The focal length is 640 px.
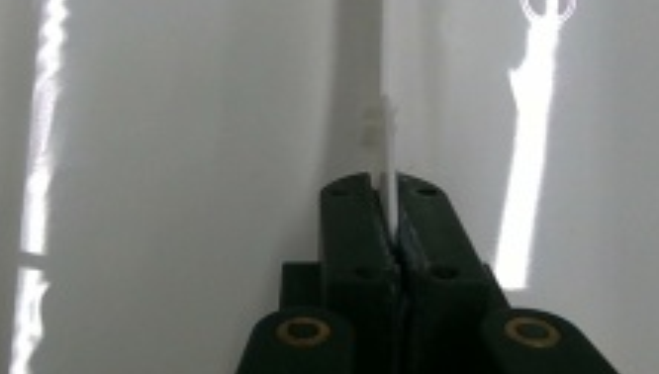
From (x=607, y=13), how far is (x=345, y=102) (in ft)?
0.266

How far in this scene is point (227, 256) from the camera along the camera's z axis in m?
0.176

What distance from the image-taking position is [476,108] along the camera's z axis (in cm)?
18.2

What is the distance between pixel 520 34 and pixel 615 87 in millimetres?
31

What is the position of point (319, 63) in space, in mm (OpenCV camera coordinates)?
(-3, -35, 184)

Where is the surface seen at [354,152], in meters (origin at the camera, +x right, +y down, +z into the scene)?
(0.007, -0.009, 0.179)

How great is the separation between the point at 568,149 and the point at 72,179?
13.9 centimetres

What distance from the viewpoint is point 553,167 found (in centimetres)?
18.1

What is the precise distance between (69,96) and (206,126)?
3.9cm

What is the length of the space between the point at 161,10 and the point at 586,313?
5.73 inches

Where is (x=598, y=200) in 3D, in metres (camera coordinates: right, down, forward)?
(0.075, 0.004, 0.180)

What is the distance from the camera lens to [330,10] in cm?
18.5

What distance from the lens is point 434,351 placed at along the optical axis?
0.084m

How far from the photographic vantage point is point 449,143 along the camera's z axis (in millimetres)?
180

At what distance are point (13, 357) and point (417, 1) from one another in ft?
0.485

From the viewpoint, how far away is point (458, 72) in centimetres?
18.3

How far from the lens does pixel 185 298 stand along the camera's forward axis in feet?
0.571

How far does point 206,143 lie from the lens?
7.09 inches
